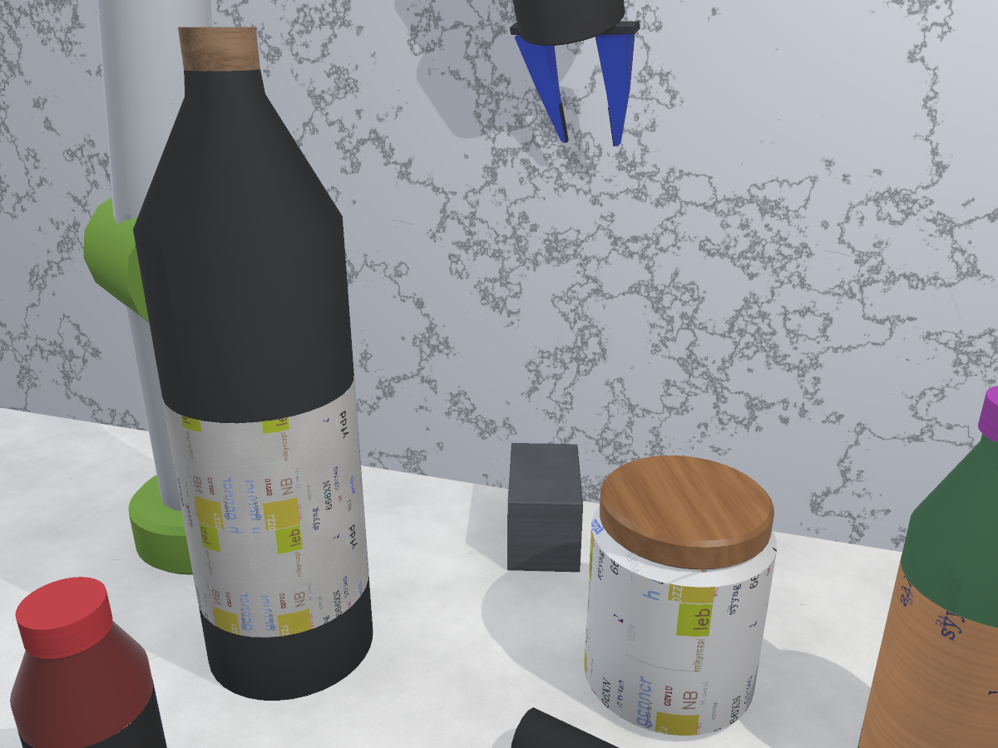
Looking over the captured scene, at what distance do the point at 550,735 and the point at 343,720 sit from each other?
10.6 centimetres

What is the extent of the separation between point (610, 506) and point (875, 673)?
13.2cm

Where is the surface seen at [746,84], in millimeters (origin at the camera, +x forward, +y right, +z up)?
(647, 194, 227)

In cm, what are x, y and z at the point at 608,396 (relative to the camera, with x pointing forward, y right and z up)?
(78.2, 10.4, -2.1)

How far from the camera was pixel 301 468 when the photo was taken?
14.58 inches

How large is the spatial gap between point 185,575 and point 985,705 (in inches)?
16.68

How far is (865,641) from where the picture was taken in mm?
454

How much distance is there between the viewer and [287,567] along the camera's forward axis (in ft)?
1.263

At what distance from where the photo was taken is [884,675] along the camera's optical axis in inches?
13.41

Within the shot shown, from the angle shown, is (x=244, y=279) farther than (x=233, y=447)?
No

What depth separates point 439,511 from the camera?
574 mm

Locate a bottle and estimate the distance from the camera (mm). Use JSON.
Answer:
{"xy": [257, 381], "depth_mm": 347}

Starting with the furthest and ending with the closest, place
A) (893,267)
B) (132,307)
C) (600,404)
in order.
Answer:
(600,404) > (893,267) > (132,307)

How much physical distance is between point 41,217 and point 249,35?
0.701 m

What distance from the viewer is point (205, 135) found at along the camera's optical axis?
1.071 feet

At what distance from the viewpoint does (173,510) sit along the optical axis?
20.09 inches

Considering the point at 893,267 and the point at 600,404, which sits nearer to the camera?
the point at 893,267

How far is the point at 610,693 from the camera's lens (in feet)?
1.300
